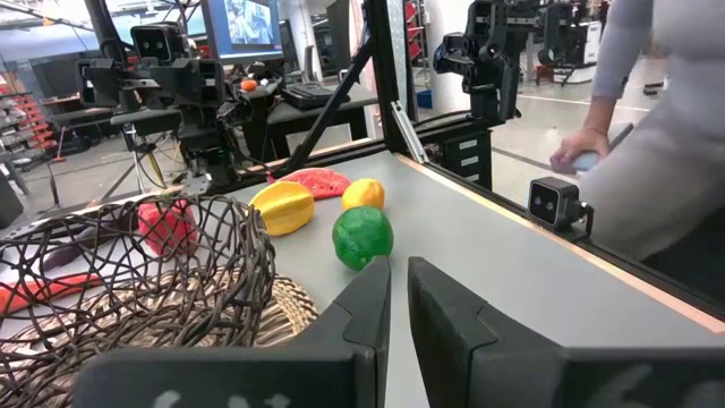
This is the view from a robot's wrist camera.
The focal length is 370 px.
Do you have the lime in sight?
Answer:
Yes
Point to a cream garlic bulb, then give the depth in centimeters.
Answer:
I don't see a cream garlic bulb.
